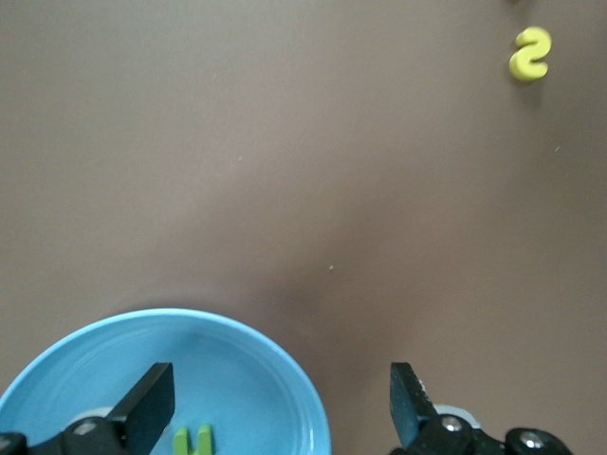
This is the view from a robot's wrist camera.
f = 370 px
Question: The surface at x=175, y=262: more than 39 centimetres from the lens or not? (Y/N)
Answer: N

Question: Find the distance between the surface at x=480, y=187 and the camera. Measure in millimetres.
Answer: I'd estimate 261 millimetres.

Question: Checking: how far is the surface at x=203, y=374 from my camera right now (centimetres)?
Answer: Approximately 23.3 centimetres.

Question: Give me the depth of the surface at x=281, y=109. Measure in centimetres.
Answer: About 23.4 centimetres from the camera.

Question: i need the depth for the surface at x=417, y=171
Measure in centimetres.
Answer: 25.2 centimetres or so.

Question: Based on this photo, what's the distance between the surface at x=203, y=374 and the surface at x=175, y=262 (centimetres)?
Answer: Looks like 7.4 centimetres.

